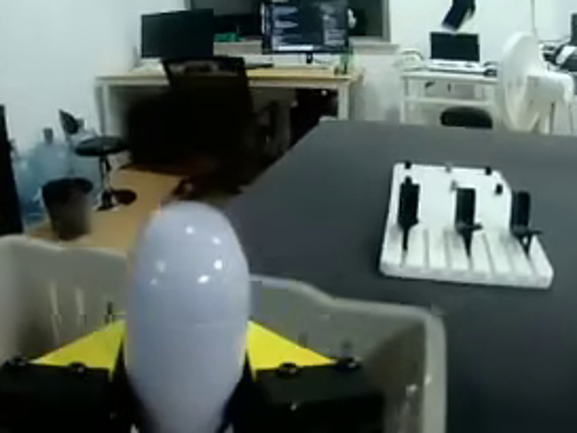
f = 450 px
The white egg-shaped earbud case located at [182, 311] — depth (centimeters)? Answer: About 8.1 centimeters.
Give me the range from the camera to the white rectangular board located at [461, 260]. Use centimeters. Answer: About 36.1 centimeters.
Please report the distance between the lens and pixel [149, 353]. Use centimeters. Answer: About 8.3 centimeters.
